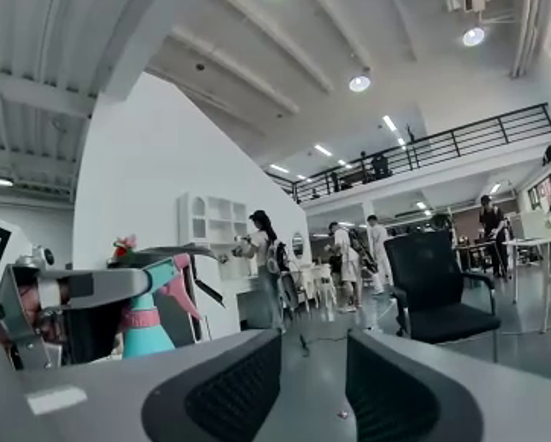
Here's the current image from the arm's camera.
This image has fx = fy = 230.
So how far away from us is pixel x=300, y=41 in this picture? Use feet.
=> 15.2 feet
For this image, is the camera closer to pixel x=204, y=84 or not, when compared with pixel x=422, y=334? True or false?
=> False
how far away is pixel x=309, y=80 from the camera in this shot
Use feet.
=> 18.7 feet
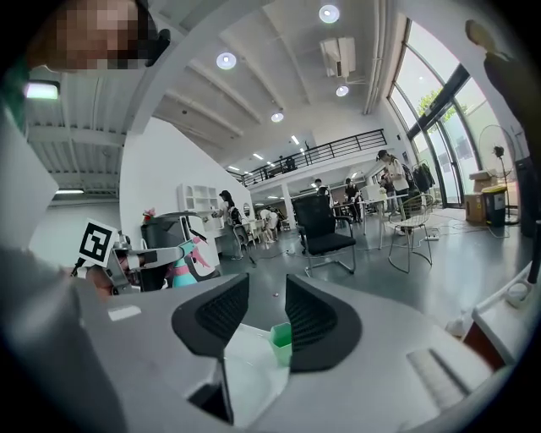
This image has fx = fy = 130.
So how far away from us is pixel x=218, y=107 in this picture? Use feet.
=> 14.3 feet
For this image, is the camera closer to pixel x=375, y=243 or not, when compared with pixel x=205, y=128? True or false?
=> True
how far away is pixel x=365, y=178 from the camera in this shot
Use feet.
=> 20.2 feet
